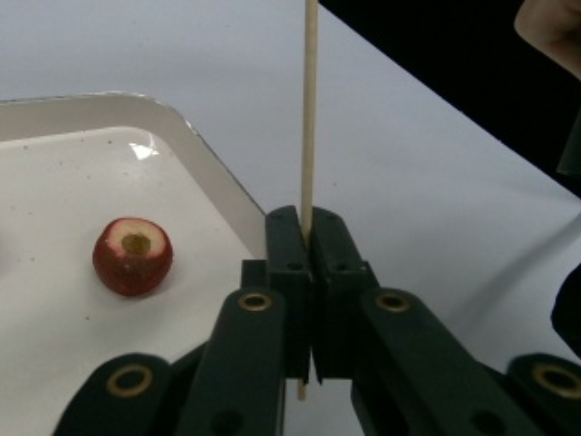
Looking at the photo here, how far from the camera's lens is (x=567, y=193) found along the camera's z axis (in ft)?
1.256

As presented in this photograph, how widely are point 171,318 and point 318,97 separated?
0.243 meters

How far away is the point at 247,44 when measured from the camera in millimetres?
357

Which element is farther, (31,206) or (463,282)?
(463,282)

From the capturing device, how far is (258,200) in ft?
0.721

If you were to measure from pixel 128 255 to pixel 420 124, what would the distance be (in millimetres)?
310

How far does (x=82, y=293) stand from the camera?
0.143 meters

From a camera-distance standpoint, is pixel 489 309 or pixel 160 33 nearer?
pixel 489 309

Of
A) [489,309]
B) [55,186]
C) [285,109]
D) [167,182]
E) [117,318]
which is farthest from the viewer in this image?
[285,109]

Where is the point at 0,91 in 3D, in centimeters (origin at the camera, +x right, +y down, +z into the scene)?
(-15.6, -6.8, 20.0)

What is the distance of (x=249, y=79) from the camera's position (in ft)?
1.023

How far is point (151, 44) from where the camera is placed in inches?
11.52

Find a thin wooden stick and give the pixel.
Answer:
[309,109]

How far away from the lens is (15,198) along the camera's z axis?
6.21 inches

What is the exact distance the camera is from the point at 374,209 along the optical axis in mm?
255

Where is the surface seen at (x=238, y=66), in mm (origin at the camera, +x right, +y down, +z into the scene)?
(-43, -124, 321)

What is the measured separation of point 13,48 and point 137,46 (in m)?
0.082
